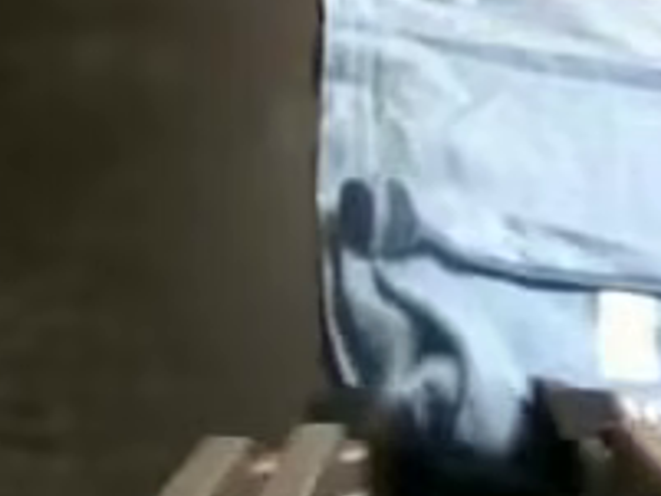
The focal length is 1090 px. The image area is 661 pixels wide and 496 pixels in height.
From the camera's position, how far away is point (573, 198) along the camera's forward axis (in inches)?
11.95

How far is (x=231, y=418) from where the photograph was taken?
224mm

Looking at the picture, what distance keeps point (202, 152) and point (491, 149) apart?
8.6cm

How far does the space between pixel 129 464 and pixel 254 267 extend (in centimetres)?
7.0

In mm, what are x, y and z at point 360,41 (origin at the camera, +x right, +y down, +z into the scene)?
(11, -73, 378)

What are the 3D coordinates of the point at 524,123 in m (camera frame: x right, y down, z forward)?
(0.063, -0.040, 0.341)

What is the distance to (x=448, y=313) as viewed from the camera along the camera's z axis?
265 mm

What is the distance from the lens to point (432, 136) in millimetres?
327

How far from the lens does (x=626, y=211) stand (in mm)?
302

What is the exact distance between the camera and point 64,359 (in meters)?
0.23

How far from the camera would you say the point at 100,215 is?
0.28m

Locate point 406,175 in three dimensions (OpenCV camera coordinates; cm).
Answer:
(2.2, -2.0, 30.2)

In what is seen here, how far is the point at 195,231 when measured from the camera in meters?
0.28

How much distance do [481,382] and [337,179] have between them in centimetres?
7.8

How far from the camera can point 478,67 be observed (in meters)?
0.37

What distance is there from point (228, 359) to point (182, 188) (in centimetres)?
7.0

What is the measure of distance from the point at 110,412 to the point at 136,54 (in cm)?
16.8
